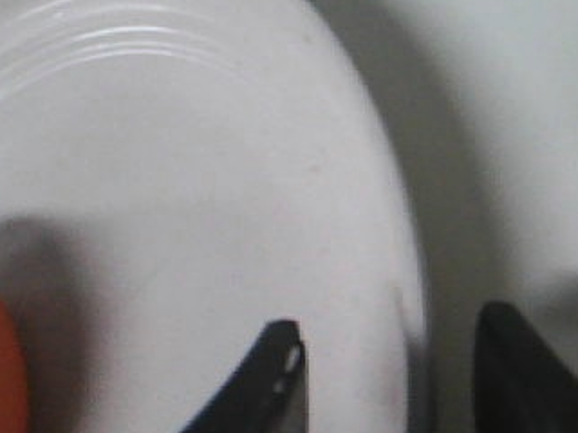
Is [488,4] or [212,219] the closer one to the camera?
[488,4]

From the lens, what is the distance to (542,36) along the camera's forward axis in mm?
151

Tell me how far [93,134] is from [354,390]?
0.092 meters

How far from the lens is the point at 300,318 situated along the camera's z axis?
0.165 metres

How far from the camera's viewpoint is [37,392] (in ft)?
0.645

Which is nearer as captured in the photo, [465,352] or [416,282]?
[416,282]

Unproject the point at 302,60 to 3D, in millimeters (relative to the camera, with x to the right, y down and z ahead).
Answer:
(3, -30, 171)

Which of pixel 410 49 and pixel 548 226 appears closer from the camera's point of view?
pixel 548 226

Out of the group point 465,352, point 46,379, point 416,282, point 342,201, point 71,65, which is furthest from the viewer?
point 71,65

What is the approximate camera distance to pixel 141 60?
20.6 cm

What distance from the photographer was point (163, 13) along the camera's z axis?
0.200 metres

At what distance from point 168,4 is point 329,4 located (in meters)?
0.039

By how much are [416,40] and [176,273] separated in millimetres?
67

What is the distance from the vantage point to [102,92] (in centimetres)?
21.1

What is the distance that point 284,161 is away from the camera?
0.176 meters

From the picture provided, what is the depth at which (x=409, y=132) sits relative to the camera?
6.37 inches

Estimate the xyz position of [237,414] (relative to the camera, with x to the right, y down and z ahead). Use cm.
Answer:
(-0.5, 1.9, 9.1)

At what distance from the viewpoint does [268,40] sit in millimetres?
179

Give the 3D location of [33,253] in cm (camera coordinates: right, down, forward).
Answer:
(-5.7, 0.8, 20.8)

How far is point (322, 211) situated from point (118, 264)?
50 millimetres

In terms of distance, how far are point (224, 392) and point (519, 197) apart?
71mm

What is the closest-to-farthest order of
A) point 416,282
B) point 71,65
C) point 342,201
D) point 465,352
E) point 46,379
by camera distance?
1. point 416,282
2. point 465,352
3. point 342,201
4. point 46,379
5. point 71,65

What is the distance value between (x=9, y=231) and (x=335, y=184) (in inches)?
3.41
